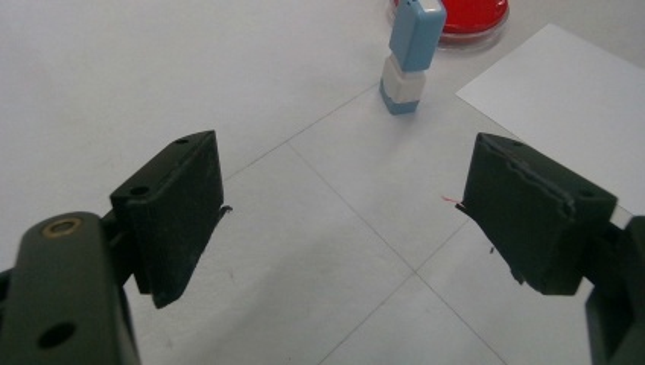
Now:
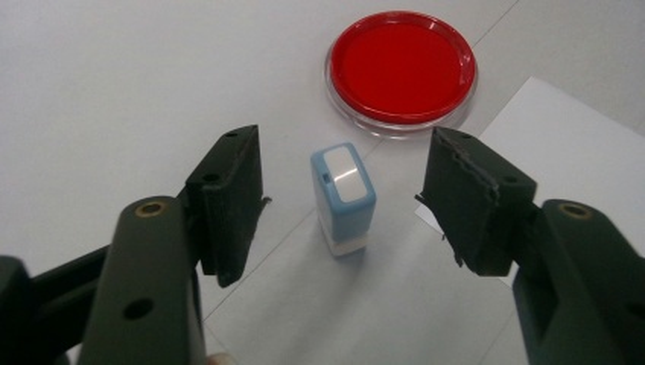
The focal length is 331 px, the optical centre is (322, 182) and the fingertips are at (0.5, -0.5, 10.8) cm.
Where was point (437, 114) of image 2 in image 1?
[478, 28]
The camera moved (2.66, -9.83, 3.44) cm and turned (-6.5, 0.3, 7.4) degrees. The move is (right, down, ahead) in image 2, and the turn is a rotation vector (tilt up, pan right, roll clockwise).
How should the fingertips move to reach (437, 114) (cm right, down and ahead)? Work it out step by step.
Match in image 1: (478, 28)
Lens distortion: small
With the camera's turn undone = (478, 28) rotated by (6.5, -0.3, -7.4) degrees = (461, -40)
Disparity in y = -40 - 114 = -154 px
Pixels from centre = -40 - 182 = -222 px
Depth = (focal length × move down - pixels from centre × move ahead) / disparity = (331 × (-9.83) - (-222) × 3.44) / (-154) = (-3253.73 - (-763.68)) / (-154) = -2490.05 / (-154) = 16.2 cm
Right of the camera = (x - centre x) × depth / focal length = (437 - 322) × 16.2 / 331 = 5.6 cm
Down from the camera = (y - centre y) × depth / focal length = (114 - 182) × 16.2 / 331 = -3.3 cm
From the fingertips = (right, down, depth) - fingertips = (5.6, -3.3, 16.2) - (0.5, -0.5, 10.8) = (5.1, -2.8, 5.4) cm
Would closing now pinch that exact spot? no
